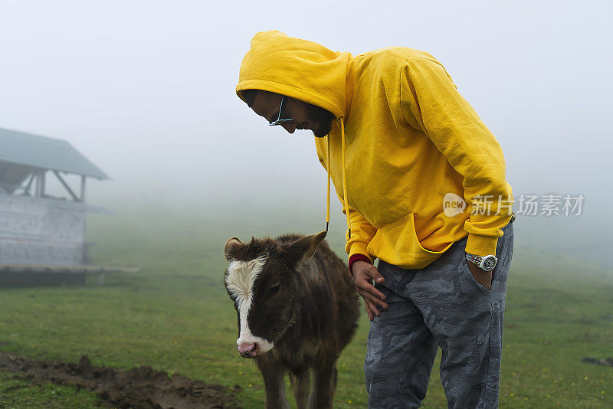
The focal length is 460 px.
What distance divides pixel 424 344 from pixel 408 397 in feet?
0.84

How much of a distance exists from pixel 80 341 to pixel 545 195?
7.83m

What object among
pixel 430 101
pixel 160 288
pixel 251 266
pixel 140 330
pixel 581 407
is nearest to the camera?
pixel 430 101

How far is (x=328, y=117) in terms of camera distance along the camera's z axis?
215 centimetres

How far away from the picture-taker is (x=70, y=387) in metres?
4.62

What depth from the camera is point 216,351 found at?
306 inches

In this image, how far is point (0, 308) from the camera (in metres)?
11.3

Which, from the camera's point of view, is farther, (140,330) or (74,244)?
(74,244)

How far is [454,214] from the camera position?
1.96m

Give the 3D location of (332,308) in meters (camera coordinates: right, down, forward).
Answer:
(0.20, 0.81, 3.57)

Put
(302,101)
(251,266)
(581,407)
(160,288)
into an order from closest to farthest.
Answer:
(302,101) < (251,266) < (581,407) < (160,288)

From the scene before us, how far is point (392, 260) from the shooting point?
210 centimetres

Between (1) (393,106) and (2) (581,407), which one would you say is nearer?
(1) (393,106)

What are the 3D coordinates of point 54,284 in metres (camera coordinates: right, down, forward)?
(-9.35, 2.98, 17.08)

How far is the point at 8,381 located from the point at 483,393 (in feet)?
15.3

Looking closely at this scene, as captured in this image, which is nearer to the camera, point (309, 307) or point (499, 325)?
point (499, 325)

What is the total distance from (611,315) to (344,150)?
14.1m

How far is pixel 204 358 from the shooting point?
7.13 m

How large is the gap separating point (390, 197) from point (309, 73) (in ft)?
2.12

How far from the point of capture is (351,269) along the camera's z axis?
2.36 metres

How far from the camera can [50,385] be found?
4590mm

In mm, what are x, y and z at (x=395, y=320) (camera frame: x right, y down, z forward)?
(413, 537, 2127)

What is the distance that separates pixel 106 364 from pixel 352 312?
3.71 metres
